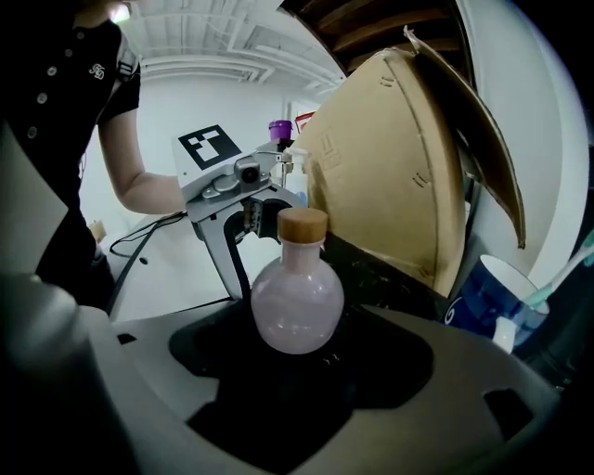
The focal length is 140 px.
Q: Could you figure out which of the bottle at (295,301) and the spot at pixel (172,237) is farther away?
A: The more distant is the spot at pixel (172,237).
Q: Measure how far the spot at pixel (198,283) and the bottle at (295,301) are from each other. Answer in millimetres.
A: It comes to 176 millimetres.
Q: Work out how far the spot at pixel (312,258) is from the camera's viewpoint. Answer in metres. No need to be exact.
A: The camera is 0.07 metres from the spot at pixel (312,258).
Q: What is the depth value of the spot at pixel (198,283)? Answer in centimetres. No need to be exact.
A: Around 17 centimetres.
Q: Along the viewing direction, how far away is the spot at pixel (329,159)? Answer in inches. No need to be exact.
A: Close to 9 inches.
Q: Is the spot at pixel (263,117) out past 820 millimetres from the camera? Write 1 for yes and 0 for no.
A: 1
